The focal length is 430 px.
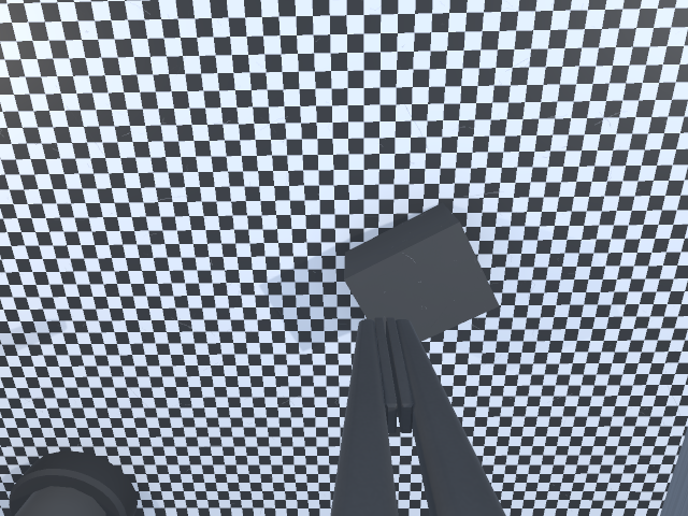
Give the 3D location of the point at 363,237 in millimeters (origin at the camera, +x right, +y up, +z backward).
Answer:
(12, 13, -272)

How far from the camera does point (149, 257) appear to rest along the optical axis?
0.28m

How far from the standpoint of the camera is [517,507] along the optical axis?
1.139 ft

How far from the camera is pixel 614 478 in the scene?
1.100ft

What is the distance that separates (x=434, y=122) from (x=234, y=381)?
0.720 feet

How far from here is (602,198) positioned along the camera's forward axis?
0.26m

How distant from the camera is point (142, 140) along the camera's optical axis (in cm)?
25.4

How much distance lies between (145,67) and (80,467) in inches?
11.33

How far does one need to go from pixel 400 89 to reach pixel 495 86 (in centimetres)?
5.2

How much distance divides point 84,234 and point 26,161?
0.05 m

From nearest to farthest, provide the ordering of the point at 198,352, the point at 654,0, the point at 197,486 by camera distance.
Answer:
the point at 654,0
the point at 198,352
the point at 197,486

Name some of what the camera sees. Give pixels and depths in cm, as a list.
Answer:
- block (420, 274): 23.2 cm

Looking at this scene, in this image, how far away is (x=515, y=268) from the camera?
0.28 m

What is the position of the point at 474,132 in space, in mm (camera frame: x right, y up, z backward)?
(75, 72, -249)

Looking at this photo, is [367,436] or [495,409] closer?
[367,436]

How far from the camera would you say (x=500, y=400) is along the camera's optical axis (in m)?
0.31

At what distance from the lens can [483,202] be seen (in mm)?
263

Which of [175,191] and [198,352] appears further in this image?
[198,352]
